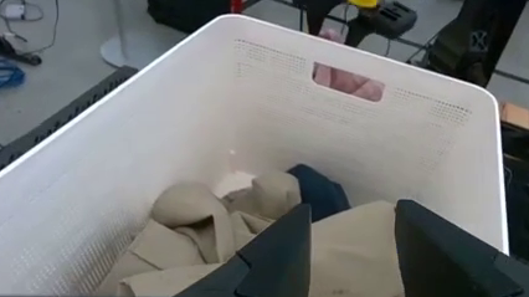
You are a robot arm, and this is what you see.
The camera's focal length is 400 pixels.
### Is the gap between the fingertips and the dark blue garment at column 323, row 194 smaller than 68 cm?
yes

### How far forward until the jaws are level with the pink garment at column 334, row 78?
34.9 cm forward.

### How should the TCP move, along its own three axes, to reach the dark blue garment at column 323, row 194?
0.7 cm left / 14.1 cm down / 31.1 cm forward.

